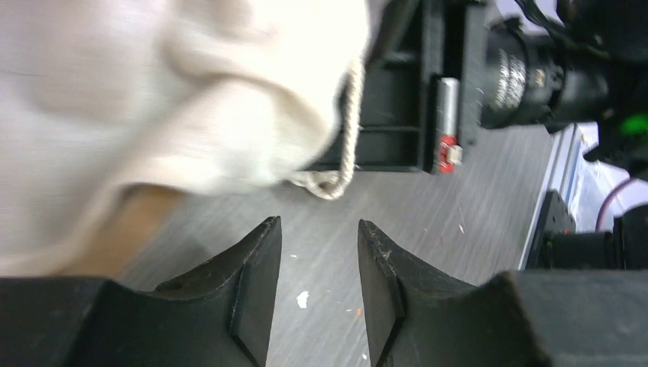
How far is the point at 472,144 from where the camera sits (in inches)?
6.83

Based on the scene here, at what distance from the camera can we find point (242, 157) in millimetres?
101

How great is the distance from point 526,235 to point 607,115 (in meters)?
0.23

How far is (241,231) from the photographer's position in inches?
7.58

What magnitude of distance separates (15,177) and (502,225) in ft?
1.30

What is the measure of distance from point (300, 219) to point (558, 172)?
46.0 cm

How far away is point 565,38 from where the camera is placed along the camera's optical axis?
18.1 cm

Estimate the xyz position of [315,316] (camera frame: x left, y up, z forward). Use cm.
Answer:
(0.5, -8.3, 20.9)

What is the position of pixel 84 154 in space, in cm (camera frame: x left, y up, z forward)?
(6.5, 0.8, 8.9)

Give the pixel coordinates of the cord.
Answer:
[348,126]

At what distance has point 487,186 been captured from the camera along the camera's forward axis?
0.36 metres

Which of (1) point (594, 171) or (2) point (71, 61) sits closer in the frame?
(2) point (71, 61)

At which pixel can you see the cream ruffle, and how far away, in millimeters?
(192, 100), 91 millimeters

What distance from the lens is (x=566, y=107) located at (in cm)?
19.0

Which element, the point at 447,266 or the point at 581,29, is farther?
the point at 447,266

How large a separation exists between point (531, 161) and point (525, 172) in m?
0.03

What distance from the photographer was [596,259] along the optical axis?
342 millimetres

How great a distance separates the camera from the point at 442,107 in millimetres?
167

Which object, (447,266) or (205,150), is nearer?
(205,150)
